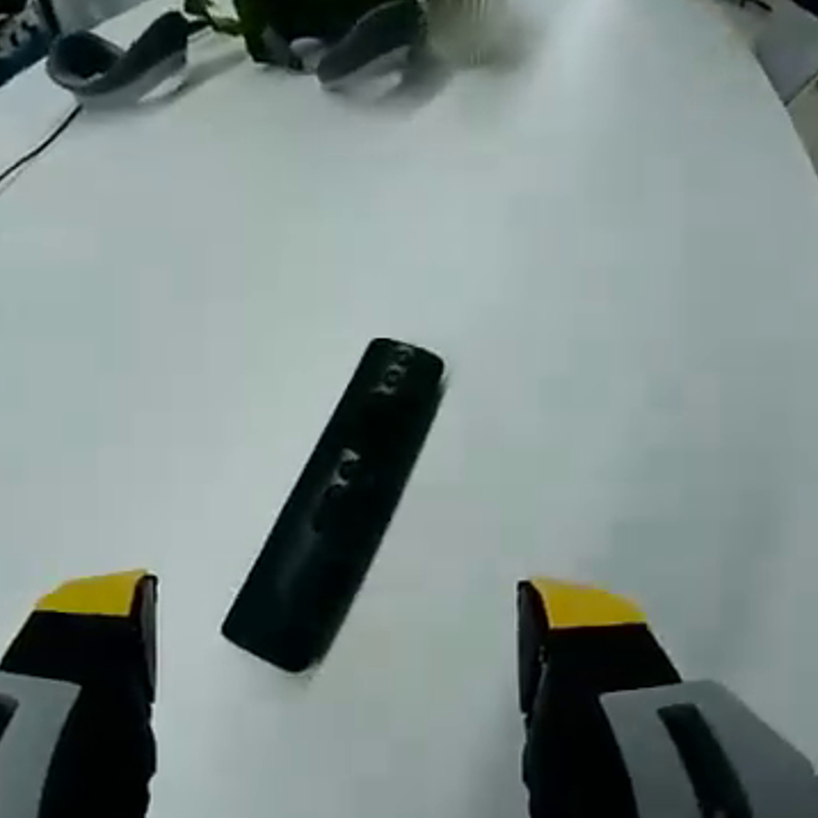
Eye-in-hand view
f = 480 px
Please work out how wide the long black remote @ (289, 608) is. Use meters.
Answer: roughly 0.040 m
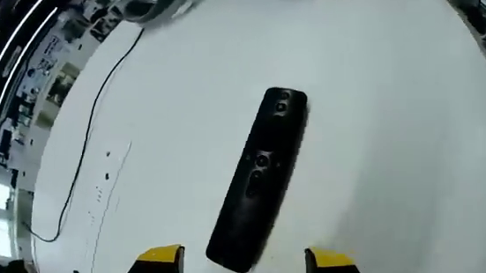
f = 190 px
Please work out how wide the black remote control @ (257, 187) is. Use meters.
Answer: roughly 0.039 m
